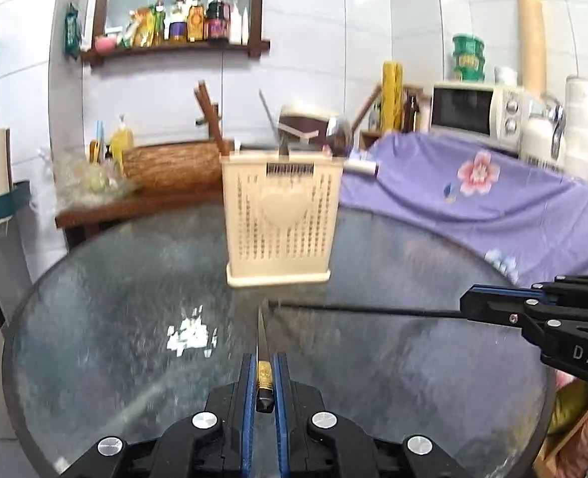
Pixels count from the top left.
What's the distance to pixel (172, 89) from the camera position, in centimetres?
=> about 109.9cm
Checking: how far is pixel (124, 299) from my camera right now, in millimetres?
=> about 330mm
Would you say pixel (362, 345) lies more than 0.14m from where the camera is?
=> yes
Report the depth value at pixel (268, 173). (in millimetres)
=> about 332mm
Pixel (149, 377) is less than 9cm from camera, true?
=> no
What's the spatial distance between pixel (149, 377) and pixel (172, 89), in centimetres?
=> about 121.2cm
